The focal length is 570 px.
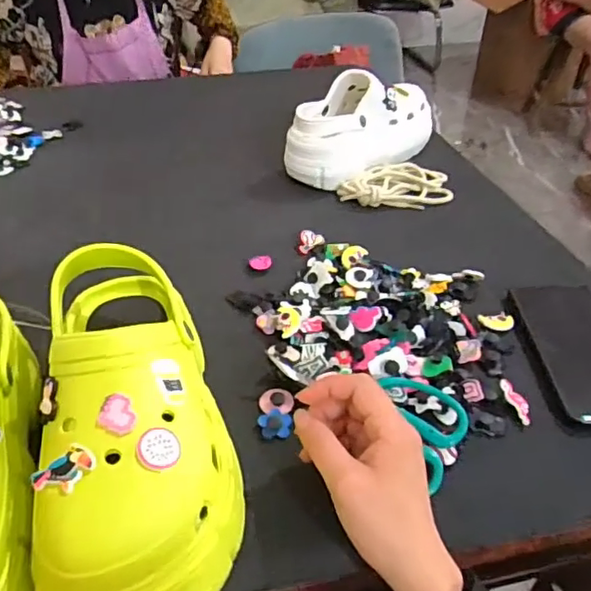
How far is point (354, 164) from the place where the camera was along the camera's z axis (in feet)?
2.387

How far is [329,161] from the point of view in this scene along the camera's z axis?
71.3cm

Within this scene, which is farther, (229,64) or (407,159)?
(229,64)

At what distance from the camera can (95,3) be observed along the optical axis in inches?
45.19

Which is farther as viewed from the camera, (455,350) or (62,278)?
(455,350)

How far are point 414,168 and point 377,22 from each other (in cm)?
89.1

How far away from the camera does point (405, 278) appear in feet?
1.847

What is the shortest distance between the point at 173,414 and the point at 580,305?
37.0 cm

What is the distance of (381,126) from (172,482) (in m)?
0.572

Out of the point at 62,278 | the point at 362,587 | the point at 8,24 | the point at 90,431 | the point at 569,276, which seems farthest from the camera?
the point at 8,24

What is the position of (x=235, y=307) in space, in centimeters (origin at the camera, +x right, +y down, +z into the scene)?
(-5.7, 1.1, 54.7)

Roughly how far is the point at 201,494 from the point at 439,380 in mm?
216

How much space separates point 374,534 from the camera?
0.327 metres

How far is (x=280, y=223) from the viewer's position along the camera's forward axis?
26.48 inches

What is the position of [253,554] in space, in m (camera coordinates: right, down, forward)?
(-0.027, 0.162, 0.366)

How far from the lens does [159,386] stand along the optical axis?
339 mm

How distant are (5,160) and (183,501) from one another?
0.676m

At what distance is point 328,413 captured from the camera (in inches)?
15.12

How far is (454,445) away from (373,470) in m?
0.099

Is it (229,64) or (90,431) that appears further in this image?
(229,64)

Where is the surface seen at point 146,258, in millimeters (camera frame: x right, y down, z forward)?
(-108, -27, 412)

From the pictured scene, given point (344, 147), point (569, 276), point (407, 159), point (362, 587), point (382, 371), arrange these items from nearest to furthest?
1. point (362, 587)
2. point (382, 371)
3. point (569, 276)
4. point (344, 147)
5. point (407, 159)

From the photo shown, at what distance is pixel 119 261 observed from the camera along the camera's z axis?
414 mm
